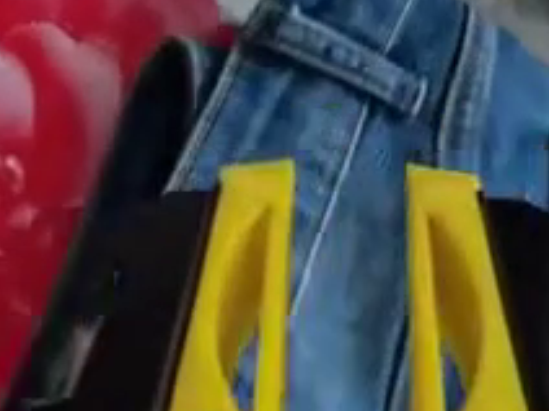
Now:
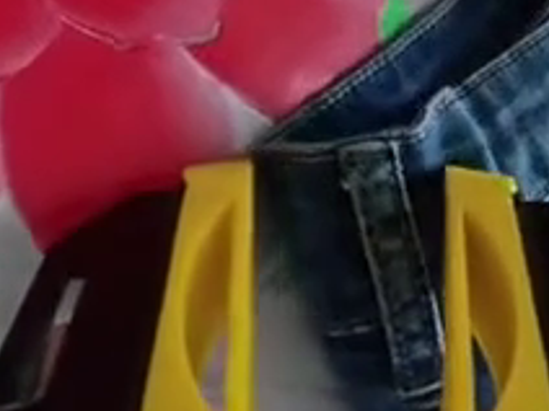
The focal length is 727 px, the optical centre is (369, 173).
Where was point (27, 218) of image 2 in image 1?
out of view
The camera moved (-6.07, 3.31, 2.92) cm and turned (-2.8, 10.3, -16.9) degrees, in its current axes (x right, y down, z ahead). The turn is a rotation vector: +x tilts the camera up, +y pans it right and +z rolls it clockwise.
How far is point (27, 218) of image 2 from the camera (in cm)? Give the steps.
Same point in image 1: out of view, so can't triangulate
Depth by eye ≈ 13.0 cm
